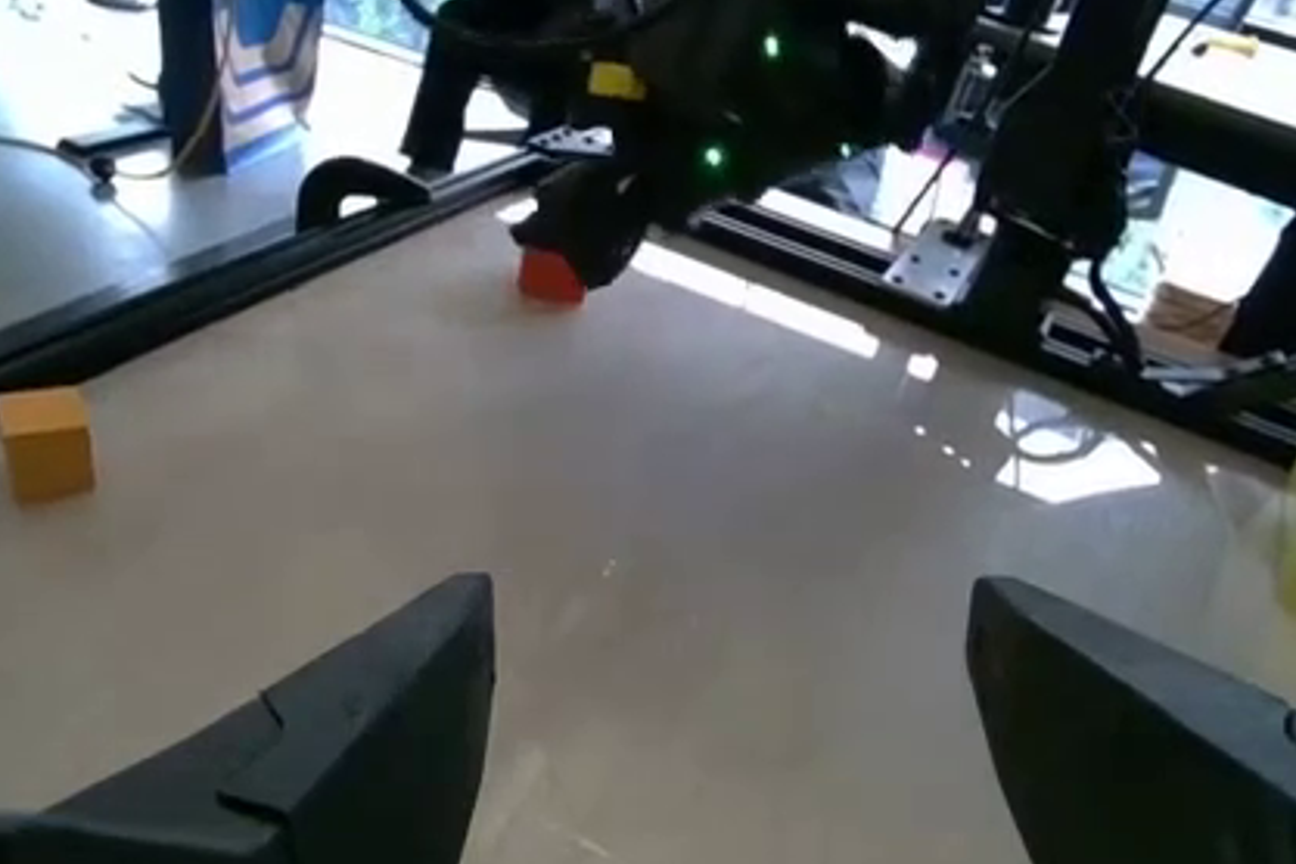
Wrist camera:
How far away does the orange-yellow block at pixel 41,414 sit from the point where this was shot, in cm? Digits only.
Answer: 38.6
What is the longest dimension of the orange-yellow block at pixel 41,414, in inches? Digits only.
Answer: 1.6
